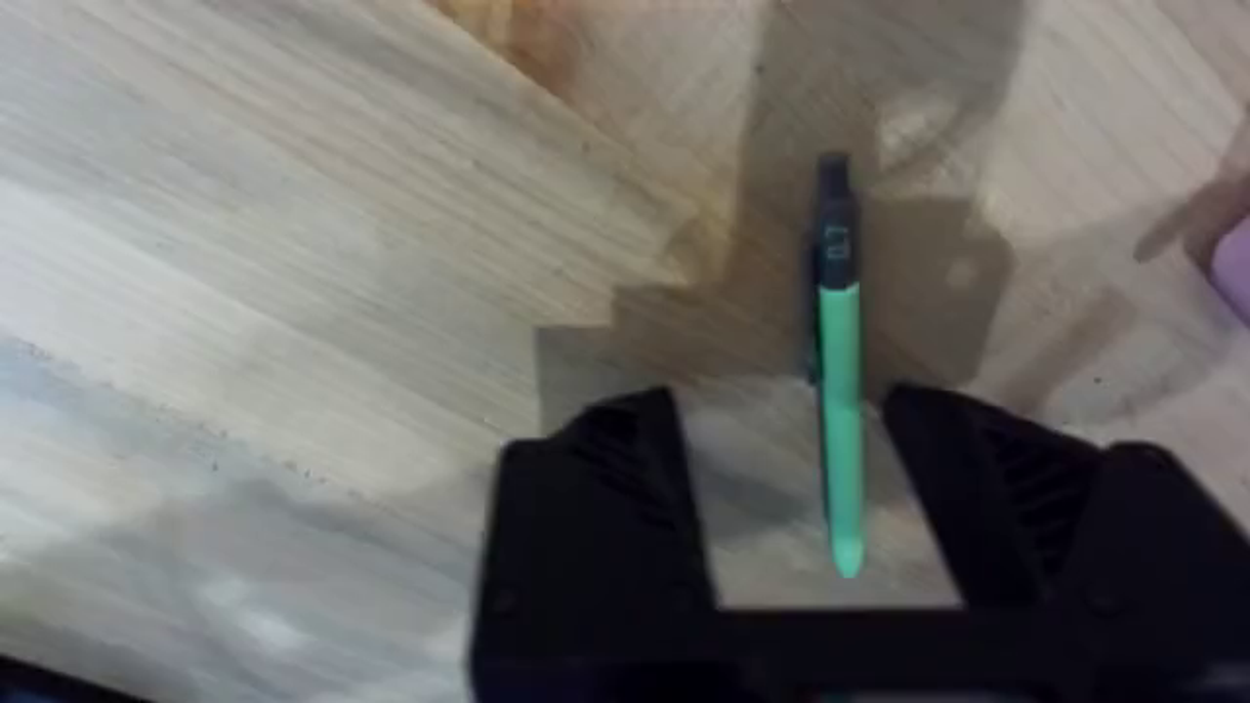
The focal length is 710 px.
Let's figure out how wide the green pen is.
13 mm

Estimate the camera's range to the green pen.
197 mm

